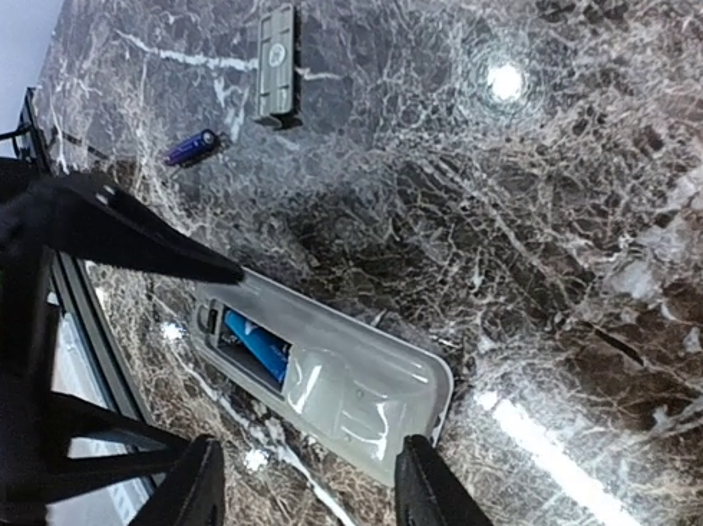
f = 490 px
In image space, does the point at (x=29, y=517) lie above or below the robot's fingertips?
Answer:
below
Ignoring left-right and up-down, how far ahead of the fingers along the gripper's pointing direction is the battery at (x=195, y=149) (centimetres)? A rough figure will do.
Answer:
19
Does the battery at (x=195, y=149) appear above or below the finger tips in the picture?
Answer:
above
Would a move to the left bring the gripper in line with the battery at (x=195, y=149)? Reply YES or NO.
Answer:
YES
